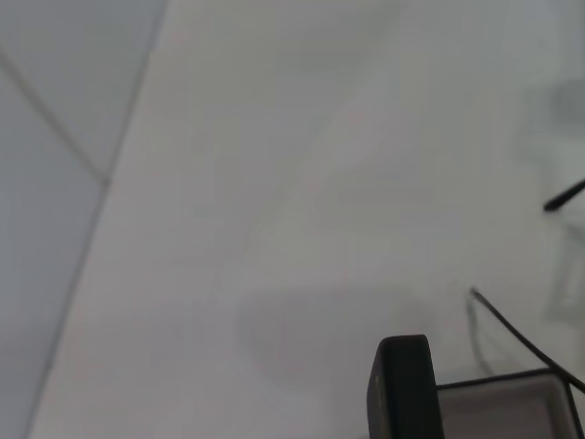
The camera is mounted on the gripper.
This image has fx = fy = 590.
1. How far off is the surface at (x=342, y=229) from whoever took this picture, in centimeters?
Depth: 36.6 centimeters.
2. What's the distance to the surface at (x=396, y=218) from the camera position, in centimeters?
35.8 centimeters.
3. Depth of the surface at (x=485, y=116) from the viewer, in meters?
I'd say 0.382 meters.
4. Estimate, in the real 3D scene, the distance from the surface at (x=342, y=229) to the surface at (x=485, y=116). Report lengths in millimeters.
Approximately 117 millimeters.
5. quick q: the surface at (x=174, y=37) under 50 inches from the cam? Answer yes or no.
yes
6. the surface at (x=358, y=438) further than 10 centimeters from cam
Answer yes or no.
yes
